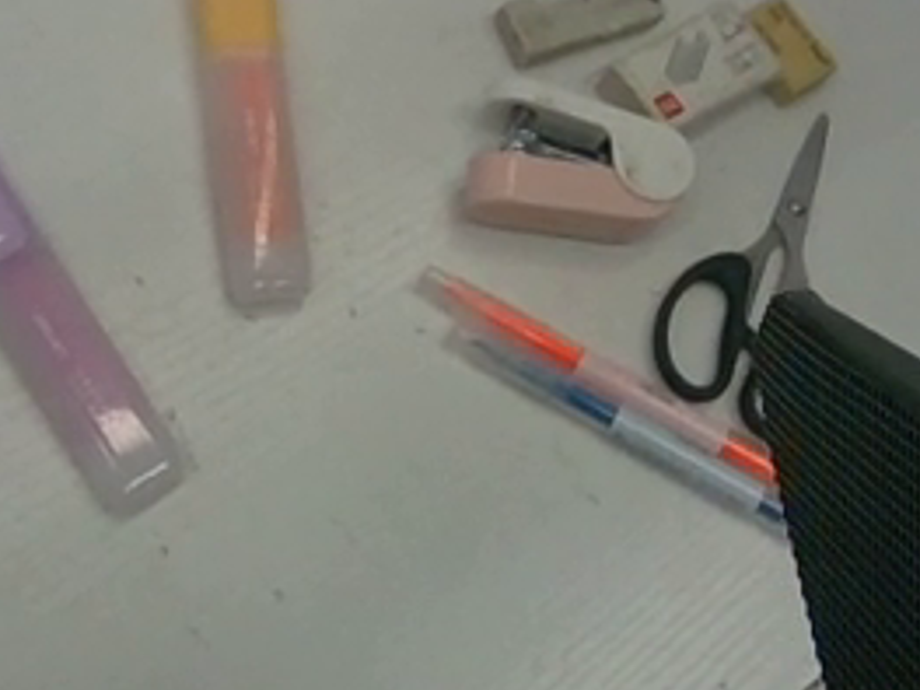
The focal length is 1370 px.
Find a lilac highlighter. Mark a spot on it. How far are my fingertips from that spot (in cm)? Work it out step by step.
Where the fingertips would meet: at (334, 386), depth ≈ 14.8 cm
Lilac highlighter: at (40, 316), depth ≈ 36.6 cm
Forward = object depth - fingertip depth = 36.6 - 14.8 = 21.8 cm
Right of the fingertips ≈ -9.1 cm
Down from the fingertips ≈ 1.7 cm
Straight-line distance = sqrt(forward^2 + right^2 + down^2) = sqrt(21.8^2 + (-9.1)^2 + 1.7^2) = 23.7 cm
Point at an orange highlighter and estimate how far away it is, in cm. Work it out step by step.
Position in the image: (246, 117)
Opposite edges: (203, 126), (290, 115)
Span in the image = sqrt((290 - 203)^2 + (126 - 115)^2) = 88 px
Real span ≈ 2.6 cm
Depth = focal length * real span / span in the image = 1370 * 2.6 / 88 = 40.5 cm
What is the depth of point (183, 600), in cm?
35.5
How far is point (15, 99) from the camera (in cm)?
40.2
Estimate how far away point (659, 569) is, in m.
0.384
